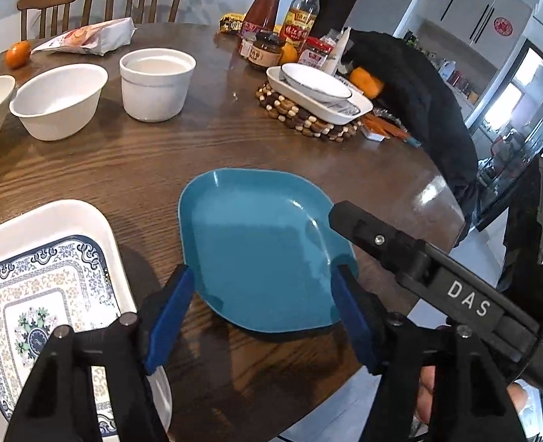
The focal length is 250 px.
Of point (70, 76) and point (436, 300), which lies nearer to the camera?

point (436, 300)

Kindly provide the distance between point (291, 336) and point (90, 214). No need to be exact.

15 centimetres

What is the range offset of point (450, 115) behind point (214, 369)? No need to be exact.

38 centimetres

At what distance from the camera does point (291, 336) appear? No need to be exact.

16 centimetres

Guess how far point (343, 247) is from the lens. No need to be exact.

19 centimetres

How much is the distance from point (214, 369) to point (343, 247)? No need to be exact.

13 centimetres

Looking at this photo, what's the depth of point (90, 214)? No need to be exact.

12 centimetres

